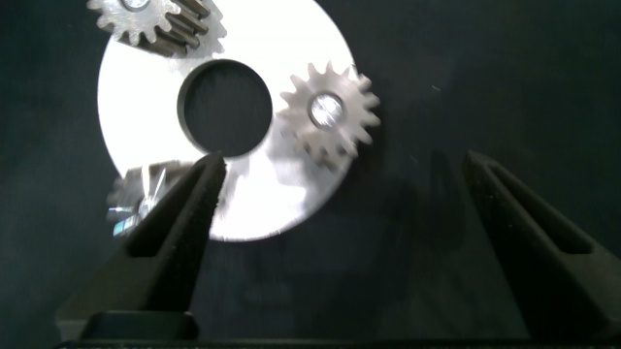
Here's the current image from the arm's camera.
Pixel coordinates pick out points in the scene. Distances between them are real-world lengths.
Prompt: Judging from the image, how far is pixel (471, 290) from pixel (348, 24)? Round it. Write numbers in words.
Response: Sixteen centimetres.

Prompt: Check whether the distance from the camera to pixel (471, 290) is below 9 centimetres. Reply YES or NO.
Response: NO.

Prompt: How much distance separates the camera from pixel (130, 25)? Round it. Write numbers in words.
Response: Thirteen centimetres.

